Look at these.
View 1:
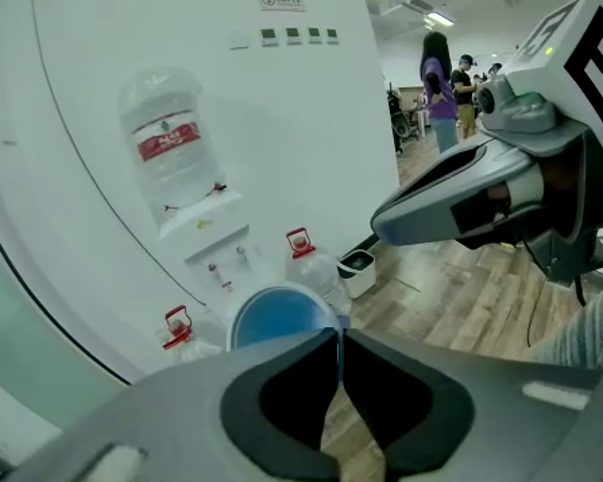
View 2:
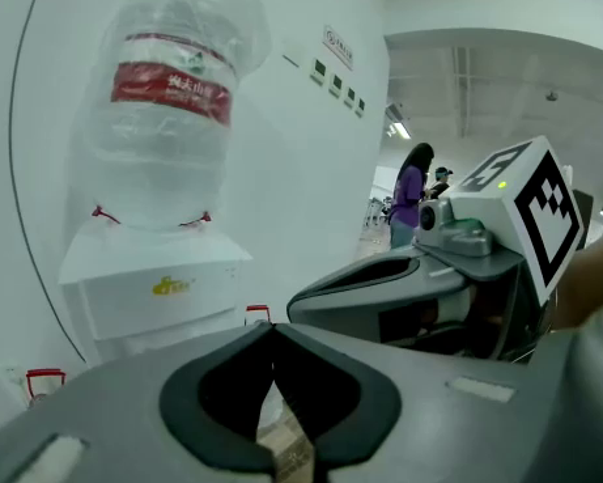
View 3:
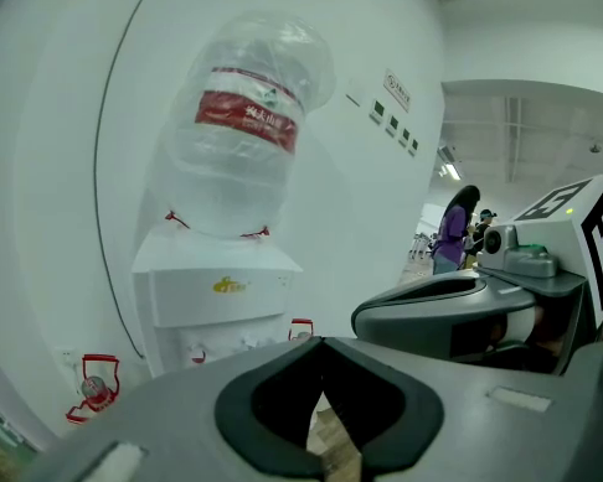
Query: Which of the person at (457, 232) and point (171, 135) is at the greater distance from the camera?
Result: The person at (457, 232)
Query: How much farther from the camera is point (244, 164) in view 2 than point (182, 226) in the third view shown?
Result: 0.226 meters
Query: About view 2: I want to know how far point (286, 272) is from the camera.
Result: 0.902 meters
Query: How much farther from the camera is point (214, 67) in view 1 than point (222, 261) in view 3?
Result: 0.383 meters
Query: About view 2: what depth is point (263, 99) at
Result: 0.531 meters
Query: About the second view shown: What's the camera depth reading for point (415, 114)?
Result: 4.010 meters
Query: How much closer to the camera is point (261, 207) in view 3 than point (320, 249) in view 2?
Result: 0.717 meters
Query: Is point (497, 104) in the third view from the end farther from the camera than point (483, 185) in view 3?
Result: No
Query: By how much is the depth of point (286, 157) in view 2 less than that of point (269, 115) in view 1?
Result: 0.182 meters
